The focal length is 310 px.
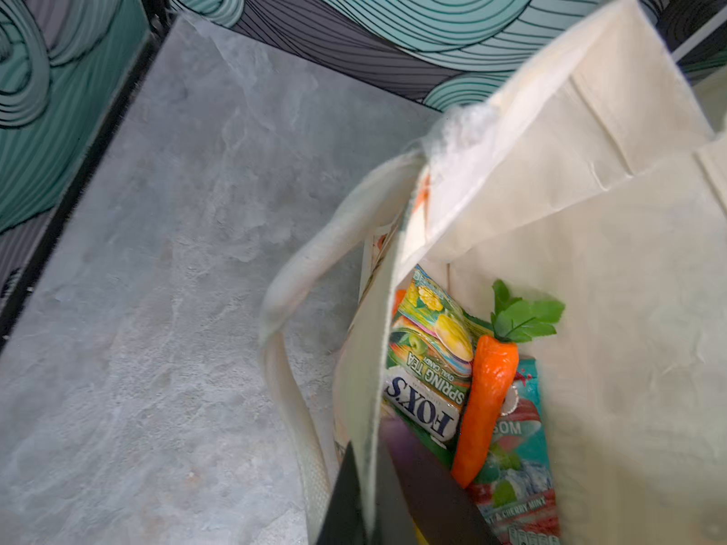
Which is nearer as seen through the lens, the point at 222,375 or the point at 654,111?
the point at 654,111

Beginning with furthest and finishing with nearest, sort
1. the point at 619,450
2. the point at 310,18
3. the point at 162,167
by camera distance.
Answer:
the point at 310,18
the point at 162,167
the point at 619,450

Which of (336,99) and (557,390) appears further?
(336,99)

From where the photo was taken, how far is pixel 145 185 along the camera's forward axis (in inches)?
14.81

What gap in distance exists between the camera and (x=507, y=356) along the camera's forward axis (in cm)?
28.7

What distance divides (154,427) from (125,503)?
0.062 m

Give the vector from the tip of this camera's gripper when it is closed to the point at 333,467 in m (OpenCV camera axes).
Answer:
(-0.032, 0.148, 0.238)

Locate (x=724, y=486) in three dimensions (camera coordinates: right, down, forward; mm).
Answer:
(217, 120, 181)

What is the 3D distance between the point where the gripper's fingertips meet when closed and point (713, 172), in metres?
0.191

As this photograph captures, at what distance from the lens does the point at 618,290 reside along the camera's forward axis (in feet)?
0.692

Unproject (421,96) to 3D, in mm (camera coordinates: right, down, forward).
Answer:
(106, -304, 572)

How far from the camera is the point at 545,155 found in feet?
0.525

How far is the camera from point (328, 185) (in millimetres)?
449

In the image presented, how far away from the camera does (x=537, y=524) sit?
24.4 cm

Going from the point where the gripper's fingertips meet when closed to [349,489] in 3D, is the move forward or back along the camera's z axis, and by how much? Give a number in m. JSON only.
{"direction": "back", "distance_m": 0.021}

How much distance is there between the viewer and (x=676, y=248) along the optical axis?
0.176 m

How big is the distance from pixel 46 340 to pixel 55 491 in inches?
5.18

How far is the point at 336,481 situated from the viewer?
0.246 ft

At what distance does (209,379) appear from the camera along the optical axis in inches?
12.96

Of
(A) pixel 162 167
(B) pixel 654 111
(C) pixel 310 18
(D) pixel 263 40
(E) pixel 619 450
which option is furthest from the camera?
(D) pixel 263 40

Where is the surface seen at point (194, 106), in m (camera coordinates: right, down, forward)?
(-0.236, -0.215, 0.429)

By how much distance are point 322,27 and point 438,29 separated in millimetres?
182

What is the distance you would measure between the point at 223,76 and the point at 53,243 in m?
0.303

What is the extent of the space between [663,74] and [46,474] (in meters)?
0.491

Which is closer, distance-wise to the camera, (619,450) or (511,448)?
(619,450)

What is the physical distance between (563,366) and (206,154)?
466mm

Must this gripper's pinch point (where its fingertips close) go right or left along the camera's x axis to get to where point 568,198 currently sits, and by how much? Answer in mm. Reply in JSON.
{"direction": "right", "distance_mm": 122}
